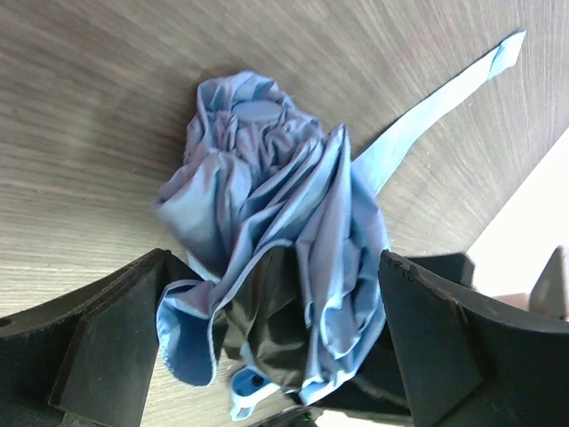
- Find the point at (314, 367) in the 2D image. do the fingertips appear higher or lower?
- The fingertips are higher in the 2D image.
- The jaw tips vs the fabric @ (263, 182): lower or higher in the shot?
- In the shot, the jaw tips appear lower than the fabric @ (263, 182).
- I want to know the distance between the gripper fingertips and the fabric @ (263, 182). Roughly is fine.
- My estimate: 3 centimeters.
